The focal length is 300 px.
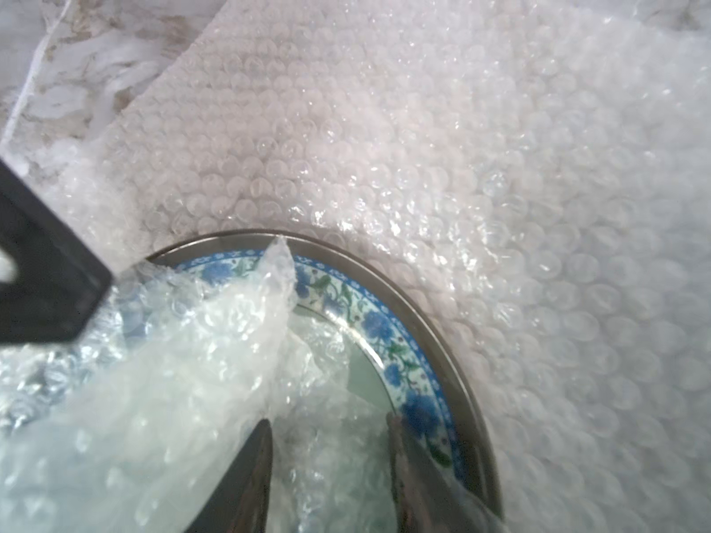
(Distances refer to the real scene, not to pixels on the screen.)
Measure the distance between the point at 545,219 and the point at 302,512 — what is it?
13.2 centimetres

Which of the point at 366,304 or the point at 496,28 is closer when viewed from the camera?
the point at 366,304

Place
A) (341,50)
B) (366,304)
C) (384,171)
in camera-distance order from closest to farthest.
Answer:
(366,304), (384,171), (341,50)

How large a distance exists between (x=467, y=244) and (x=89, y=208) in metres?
0.17

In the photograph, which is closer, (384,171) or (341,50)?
(384,171)

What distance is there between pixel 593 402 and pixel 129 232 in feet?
0.63

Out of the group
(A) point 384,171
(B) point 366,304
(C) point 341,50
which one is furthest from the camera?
(C) point 341,50

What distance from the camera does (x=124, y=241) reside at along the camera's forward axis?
126 millimetres

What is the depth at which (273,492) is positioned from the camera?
0.09 meters

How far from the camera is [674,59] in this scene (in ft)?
0.47

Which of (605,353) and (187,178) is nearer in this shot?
(605,353)

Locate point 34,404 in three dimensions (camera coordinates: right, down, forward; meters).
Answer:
(-0.110, 0.044, 0.094)

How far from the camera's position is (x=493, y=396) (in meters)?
0.11

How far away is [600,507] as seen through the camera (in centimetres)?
10.0

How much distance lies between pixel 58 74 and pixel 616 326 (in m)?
0.29

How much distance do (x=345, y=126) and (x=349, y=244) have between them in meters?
0.05

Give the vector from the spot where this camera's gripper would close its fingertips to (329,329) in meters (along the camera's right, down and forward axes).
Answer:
(-0.002, -0.029, 0.014)

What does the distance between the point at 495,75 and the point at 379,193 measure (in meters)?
0.08

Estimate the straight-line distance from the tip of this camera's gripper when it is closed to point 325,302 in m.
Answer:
0.04

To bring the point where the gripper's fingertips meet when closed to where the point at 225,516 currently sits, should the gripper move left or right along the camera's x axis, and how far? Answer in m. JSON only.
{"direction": "left", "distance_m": 0.019}

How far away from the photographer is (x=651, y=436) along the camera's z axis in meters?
0.10

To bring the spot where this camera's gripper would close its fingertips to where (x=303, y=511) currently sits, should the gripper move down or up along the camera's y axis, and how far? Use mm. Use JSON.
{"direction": "down", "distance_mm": 22}

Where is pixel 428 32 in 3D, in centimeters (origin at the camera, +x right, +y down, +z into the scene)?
(3.6, -10.8, 15.1)

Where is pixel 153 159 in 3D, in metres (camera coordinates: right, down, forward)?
(-0.098, -0.048, 0.137)

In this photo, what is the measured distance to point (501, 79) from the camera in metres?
0.14

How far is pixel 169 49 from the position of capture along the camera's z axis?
15.4 cm

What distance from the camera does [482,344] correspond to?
113mm
